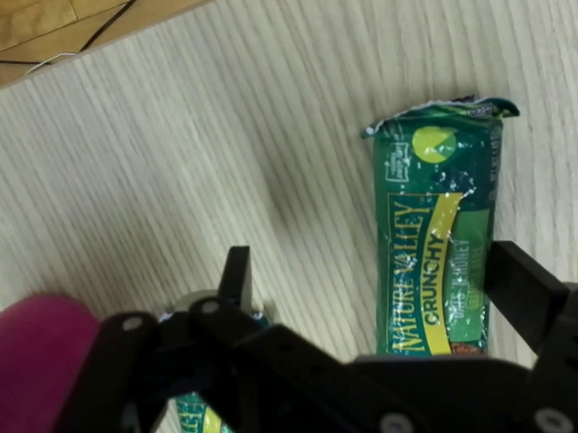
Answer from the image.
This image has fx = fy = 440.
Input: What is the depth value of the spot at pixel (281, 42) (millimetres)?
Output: 165 mm
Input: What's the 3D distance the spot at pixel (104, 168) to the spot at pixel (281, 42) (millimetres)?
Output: 91 mm
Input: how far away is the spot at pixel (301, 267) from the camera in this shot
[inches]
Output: 7.6 in
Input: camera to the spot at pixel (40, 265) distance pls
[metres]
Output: 0.204 m
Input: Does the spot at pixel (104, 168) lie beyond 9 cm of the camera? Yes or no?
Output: yes
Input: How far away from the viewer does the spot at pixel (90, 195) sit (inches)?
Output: 7.5 in
